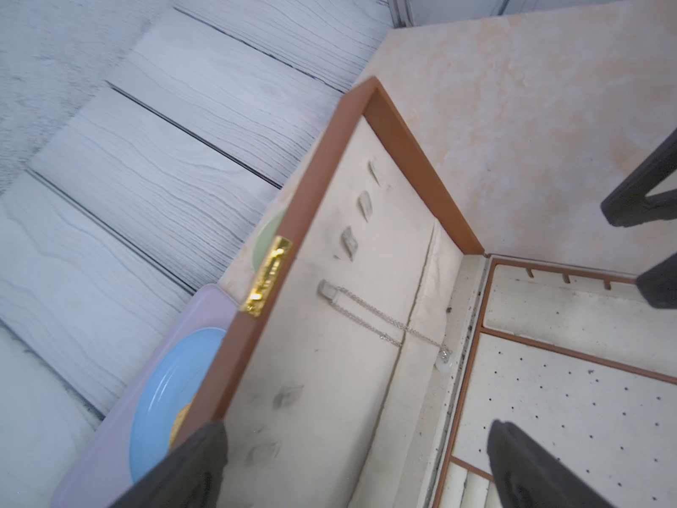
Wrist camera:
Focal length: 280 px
How far is the point at 189,456 located from the point at 259,160? Use millimetres. It's about 467 millimetres.
Would you say the point at 259,160 or the point at 620,75 is farther from the camera? The point at 259,160 is further away.
At what distance from the camera does the point at 254,336 appear? Use millimetres. Approximately 106 millimetres.
What distance is the point at 643,100 from the camera at? Use millimetres. It's about 298 millimetres away.
The point at 189,456: more than 110 millimetres from the lens or not? Reply YES or NO. NO
Let me know the depth of the point at 75,109. Use millimetres. 354 millimetres, roughly.
What is the distance between the point at 254,336 and the point at 643,100, measured point to point? Use millimetres. Looks like 443 millimetres.
